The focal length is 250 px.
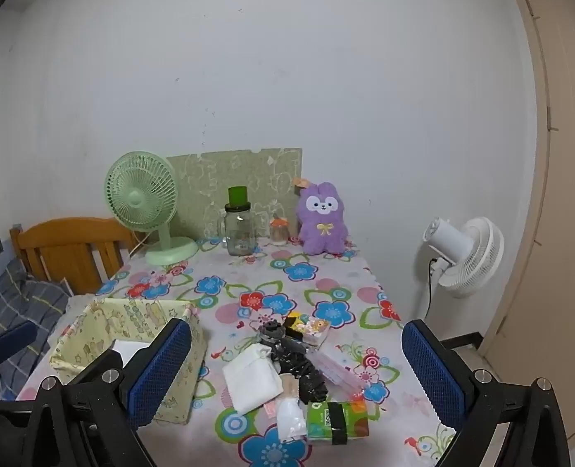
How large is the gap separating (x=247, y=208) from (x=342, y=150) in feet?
1.133

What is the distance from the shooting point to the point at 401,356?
0.342 metres

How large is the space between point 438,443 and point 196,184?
33.89 inches

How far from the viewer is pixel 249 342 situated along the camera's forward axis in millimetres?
394

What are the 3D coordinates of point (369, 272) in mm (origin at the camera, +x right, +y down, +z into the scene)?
(201, 96, 600)

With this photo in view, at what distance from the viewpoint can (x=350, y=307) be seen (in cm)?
47.6

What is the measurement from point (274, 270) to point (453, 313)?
97.0 centimetres

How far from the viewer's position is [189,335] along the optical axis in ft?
0.344

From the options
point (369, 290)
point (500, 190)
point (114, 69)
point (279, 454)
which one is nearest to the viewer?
point (279, 454)

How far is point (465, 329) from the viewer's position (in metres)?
1.057

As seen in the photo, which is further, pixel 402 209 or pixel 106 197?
pixel 402 209

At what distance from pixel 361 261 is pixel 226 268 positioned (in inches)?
13.95

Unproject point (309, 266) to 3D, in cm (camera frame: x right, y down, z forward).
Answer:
(5.6, 8.4, 63.8)

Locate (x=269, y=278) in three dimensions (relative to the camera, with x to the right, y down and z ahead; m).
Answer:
(-0.043, 0.105, 0.589)

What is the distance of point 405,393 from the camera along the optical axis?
10.82 inches

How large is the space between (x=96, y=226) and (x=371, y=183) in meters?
1.000

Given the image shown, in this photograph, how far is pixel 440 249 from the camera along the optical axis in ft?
2.273

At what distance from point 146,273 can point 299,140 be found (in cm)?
58.3

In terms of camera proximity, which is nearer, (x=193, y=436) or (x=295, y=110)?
(x=193, y=436)

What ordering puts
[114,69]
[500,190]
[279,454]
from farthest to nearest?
[500,190], [114,69], [279,454]

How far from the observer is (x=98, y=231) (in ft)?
2.519

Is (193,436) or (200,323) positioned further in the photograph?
(200,323)

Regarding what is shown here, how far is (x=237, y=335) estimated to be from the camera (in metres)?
0.410
